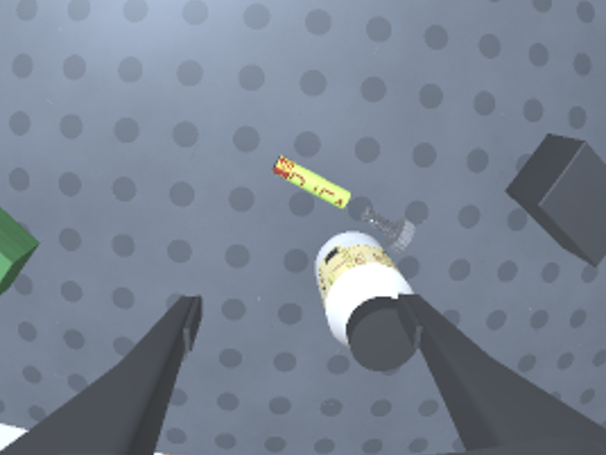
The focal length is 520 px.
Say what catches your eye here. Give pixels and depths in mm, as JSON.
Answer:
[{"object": "battery", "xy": [310, 182], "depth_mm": 275}, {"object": "box", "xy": [573, 198], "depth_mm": 255}, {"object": "bolt", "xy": [392, 229], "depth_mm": 283}, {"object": "bottle", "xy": [362, 299], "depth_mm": 222}]

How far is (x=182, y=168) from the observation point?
0.28 metres

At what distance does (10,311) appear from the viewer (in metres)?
0.29

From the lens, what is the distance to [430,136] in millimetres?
283

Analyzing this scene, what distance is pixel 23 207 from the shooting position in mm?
277

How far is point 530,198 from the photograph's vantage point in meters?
0.27

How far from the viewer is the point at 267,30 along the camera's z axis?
26.1cm

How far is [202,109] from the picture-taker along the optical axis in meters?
0.27

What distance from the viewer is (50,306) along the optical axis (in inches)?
11.60
